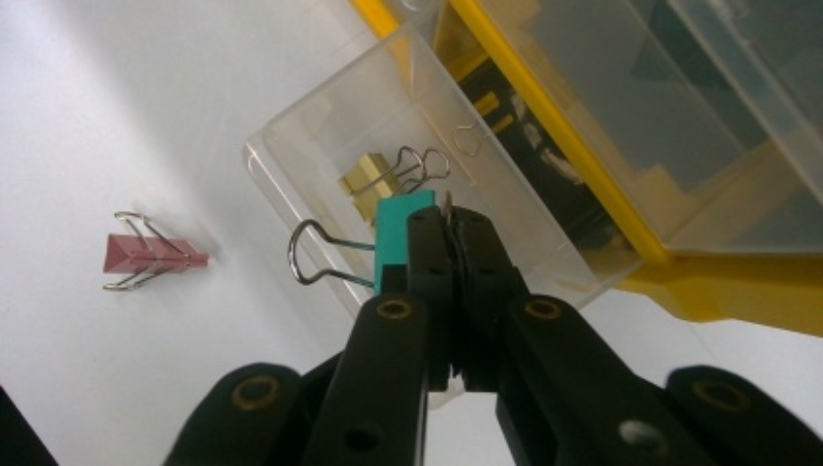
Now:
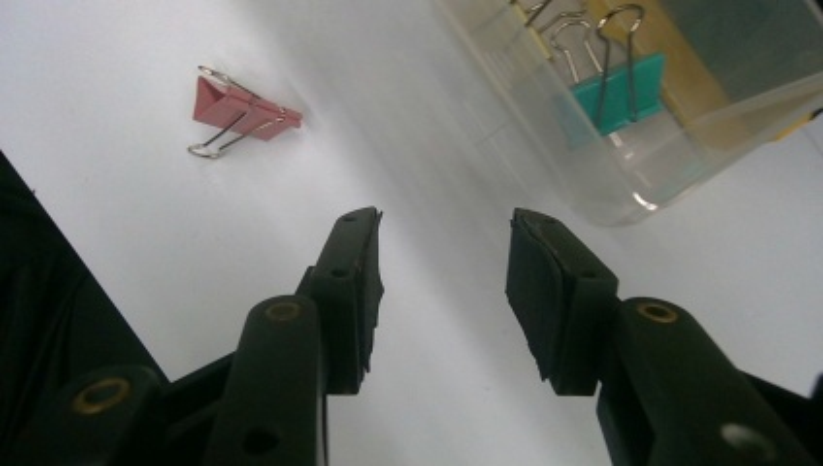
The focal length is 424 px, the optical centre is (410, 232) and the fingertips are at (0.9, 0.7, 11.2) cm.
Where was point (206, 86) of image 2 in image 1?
[115, 247]
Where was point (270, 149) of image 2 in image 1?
[183, 280]
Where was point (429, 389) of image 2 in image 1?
out of view
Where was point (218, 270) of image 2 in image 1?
[133, 391]
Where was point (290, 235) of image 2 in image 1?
[201, 356]
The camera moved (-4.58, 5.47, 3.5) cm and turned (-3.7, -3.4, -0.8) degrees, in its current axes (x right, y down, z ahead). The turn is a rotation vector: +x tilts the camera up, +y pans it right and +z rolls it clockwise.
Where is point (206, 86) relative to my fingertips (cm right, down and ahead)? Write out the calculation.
In image 1: (115, 247)
Lens distortion: small
Without the rotation = (115, 247) rotated by (3.7, 3.4, 0.8) degrees = (151, 216)
Disparity in y = 216 - 86 = 130 px
Pixels from centre = 216 - 232 = -16 px
Depth = (focal length × move down - pixels from centre × move ahead) / disparity = (424 × 5.47 - (-16) × 3.5) / 130 = (2319.28 - (-56)) / 130 = 2375.28 / 130 = 18.3 cm
Right of the camera = (x - centre x) × depth / focal length = (206 - 410) × 18.3 / 424 = -8.8 cm
Down from the camera = (y - centre y) × depth / focal length = (86 - 232) × 18.3 / 424 = -6.3 cm
From the fingertips = (right, down, depth) - fingertips = (-8.8, -6.3, 18.3) - (0.9, 0.7, 11.2) = (-9.7, -7.0, 7.1) cm
Between the fingers? no
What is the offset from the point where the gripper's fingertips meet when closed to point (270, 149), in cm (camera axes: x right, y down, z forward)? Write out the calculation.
In image 1: (183, 280)
Lens distortion: small
Without the rotation = (183, 280) rotated by (3.7, 3.4, 0.8) degrees = (215, 249)
Disparity in y = 249 - 149 = 100 px
Pixels from centre = 249 - 232 = 17 px
Depth = (focal length × move down - pixels from centre × move ahead) / disparity = (424 × 5.47 - 17 × 3.5) / 100 = (2319.28 - 59.5) / 100 = 2259.78 / 100 = 22.6 cm
Right of the camera = (x - centre x) × depth / focal length = (270 - 410) × 22.6 / 424 = -7.5 cm
Down from the camera = (y - centre y) × depth / focal length = (149 - 232) × 22.6 / 424 = -4.4 cm
From the fingertips = (right, down, depth) - fingertips = (-7.5, -4.4, 22.6) - (0.9, 0.7, 11.2) = (-8.4, -5.1, 11.4) cm
Between the fingers? no
